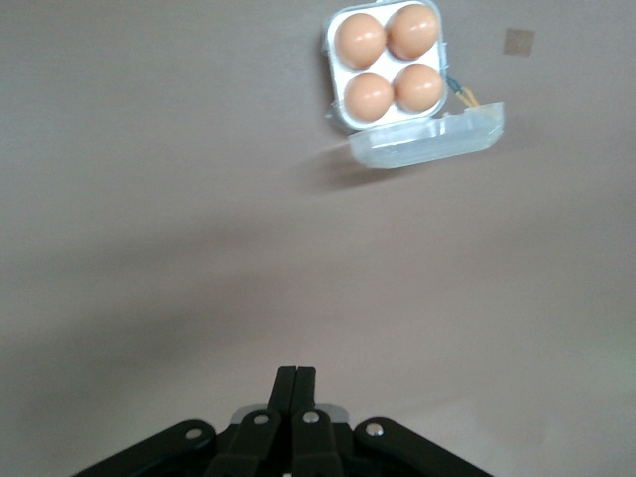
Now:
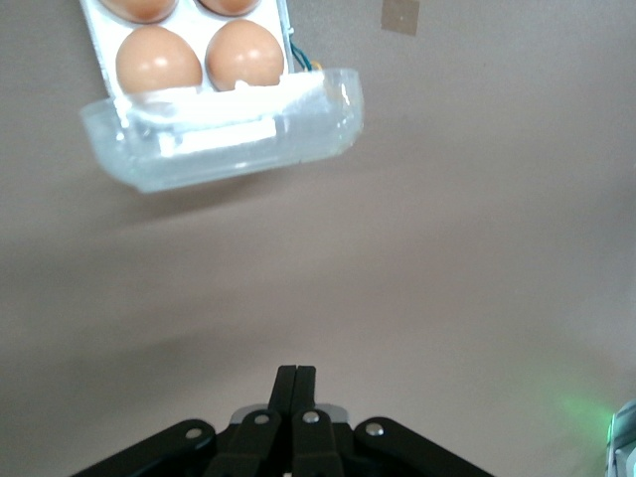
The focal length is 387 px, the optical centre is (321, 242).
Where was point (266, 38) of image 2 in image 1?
[433, 73]
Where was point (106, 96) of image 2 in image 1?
[326, 111]
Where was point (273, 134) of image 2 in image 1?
[436, 134]
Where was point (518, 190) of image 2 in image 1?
[610, 170]
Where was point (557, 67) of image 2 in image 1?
out of view
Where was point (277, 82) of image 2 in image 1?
[439, 102]
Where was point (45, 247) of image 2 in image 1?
[284, 203]
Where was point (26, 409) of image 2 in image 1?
[265, 303]
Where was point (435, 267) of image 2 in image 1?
[535, 230]
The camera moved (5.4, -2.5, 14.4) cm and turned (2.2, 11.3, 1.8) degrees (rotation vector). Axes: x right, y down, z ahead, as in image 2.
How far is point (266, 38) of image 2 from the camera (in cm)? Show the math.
Match in image 1: (433, 73)
Lens distortion: small
Without the rotation = (433, 73) rotated by (-2.2, -11.3, -1.8) degrees = (348, 94)
Parallax in x = 348 - 266 = 82 px
Pixels from centre = 348 - 321 = 27 px
Depth = (focal length × move right - pixels from centre × move ahead) / parallax = (387 × 5.4 - 27 × 14.4) / 82 = (2089.8 - 388.8) / 82 = 1701 / 82 = 20.7 cm
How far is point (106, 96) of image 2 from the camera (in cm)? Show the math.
Match in image 1: (326, 111)
Lens distortion: small
Without the rotation = (326, 111) rotated by (-2.2, -11.3, -1.8) degrees = (245, 126)
Parallax in x = 245 - 106 = 139 px
Pixels from centre = 245 - 321 = -76 px
Depth = (focal length × move right - pixels from centre × move ahead) / parallax = (387 × 5.4 - (-76) × 14.4) / 139 = (2089.8 - (-1094.4)) / 139 = 3184.2 / 139 = 22.9 cm
